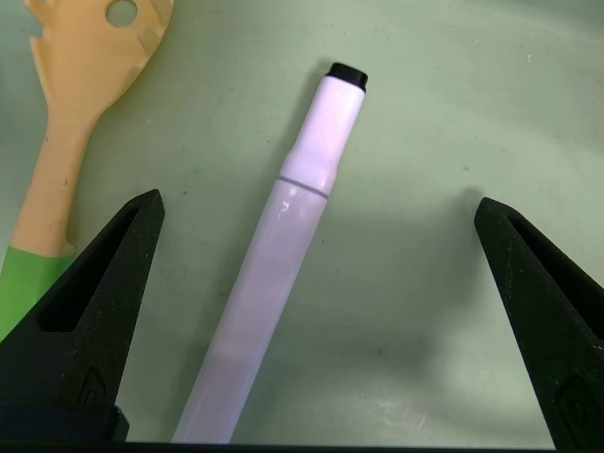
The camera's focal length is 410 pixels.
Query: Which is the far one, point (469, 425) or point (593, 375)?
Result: point (469, 425)
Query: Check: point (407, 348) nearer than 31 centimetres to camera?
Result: Yes.
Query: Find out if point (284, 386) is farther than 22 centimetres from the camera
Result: No.
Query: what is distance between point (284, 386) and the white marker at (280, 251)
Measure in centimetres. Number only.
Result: 4.2
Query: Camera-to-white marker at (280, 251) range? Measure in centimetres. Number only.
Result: 11.8
